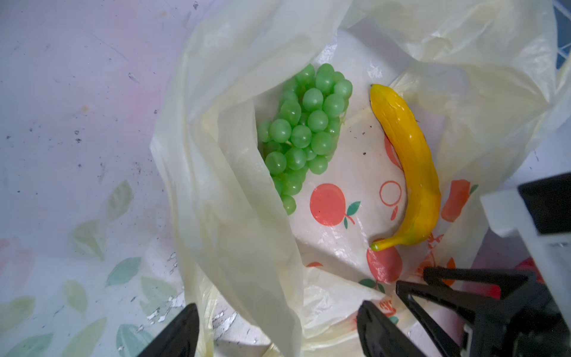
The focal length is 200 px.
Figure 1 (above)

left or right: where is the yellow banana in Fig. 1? Right.
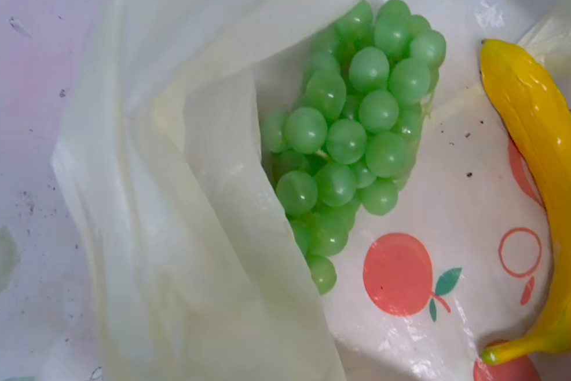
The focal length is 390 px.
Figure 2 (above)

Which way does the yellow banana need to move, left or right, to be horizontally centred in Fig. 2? Left.
